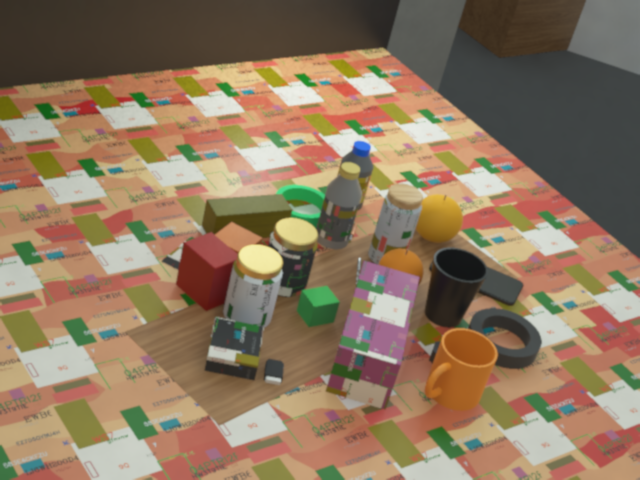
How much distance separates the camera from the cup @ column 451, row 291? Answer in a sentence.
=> The depth of the cup @ column 451, row 291 is 1.68 meters.
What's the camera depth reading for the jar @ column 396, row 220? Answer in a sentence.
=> The camera sees the jar @ column 396, row 220 at a depth of 1.76 meters.
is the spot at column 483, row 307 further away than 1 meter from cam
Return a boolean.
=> True
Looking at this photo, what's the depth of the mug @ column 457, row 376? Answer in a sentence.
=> The distance between the lens and the mug @ column 457, row 376 is 1.55 meters.
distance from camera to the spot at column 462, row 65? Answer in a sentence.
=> The spot at column 462, row 65 is at a depth of 4.48 meters.
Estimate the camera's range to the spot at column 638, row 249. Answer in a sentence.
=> From the viewpoint of this photo, the spot at column 638, row 249 is 3.64 meters away.
